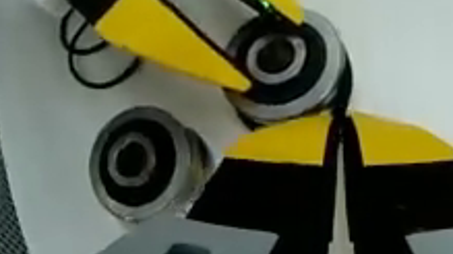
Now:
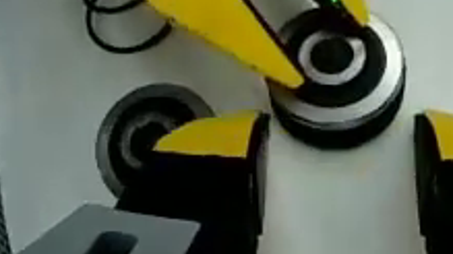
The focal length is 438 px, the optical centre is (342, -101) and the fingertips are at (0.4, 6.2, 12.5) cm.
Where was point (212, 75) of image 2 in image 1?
[180, 93]
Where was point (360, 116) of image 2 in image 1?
[309, 107]
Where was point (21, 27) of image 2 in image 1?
[17, 83]
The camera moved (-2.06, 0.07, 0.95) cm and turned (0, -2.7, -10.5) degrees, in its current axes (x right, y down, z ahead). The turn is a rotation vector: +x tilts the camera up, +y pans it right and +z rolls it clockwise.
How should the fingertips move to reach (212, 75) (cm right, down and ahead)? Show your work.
In image 1: (180, 93)
Lens distortion: too large to triangulate
Depth by eye ~ 13.9 cm
Right of the camera ~ -4.5 cm
Down from the camera ~ 6.1 cm
From the fingertips = (right, down, depth) - fingertips = (-4.5, 6.1, 13.9) - (0.4, 6.2, 12.5) = (-4.9, -0.1, 1.4) cm
Would closing now pinch that exact spot? maybe
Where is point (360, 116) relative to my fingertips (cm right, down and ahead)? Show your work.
In image 1: (309, 107)
Lens distortion: too large to triangulate
Depth by eye ~ 11.0 cm
Right of the camera ~ 0.5 cm
Down from the camera ~ 6.0 cm
From the fingertips = (right, down, depth) - fingertips = (0.5, 6.0, 11.0) - (0.4, 6.2, 12.5) = (0.1, -0.2, -1.5) cm
Would closing now pinch that exact spot? yes
